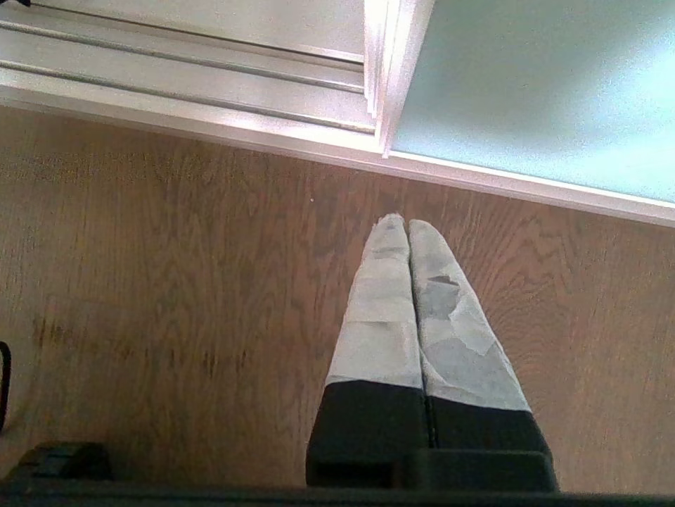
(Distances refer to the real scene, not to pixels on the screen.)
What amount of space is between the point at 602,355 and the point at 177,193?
590mm

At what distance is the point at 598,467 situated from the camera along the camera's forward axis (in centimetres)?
57.7

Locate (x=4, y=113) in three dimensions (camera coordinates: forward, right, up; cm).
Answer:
(58.6, -41.6, 17.6)

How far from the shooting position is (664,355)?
22.40 inches

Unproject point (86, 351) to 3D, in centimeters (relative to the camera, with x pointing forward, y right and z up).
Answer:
(60.3, -32.6, -12.8)

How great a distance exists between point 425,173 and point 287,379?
1.046 ft

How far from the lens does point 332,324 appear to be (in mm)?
589

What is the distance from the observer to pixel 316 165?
1.898ft

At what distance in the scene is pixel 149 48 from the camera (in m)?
0.501

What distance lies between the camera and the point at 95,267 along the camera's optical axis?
23.48 inches

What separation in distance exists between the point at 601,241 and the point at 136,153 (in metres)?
0.608

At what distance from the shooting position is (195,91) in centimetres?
50.3

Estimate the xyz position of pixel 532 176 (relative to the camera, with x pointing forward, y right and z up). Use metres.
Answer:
(0.472, 0.208, 0.082)

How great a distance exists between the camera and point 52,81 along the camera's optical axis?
507mm

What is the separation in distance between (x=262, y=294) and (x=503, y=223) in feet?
1.062

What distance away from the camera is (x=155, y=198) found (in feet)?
1.931

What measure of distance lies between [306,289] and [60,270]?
31.7 cm

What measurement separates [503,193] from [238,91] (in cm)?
34.2
